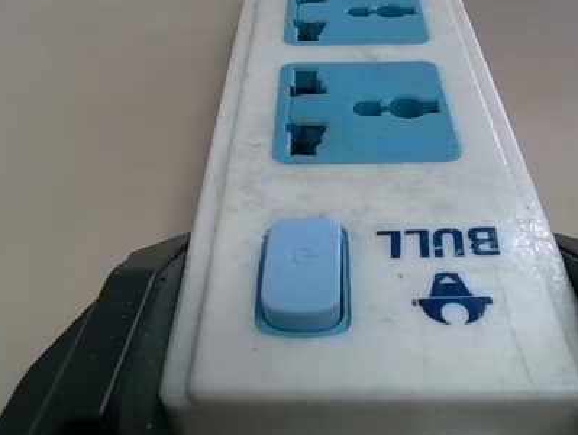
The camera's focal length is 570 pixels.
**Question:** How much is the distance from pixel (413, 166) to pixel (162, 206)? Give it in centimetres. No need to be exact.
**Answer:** 6 cm

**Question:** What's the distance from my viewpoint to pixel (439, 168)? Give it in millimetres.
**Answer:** 98 mm

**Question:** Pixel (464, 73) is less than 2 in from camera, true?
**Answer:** no

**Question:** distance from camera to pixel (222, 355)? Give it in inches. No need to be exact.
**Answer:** 3 in

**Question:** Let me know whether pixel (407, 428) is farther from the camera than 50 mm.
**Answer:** yes

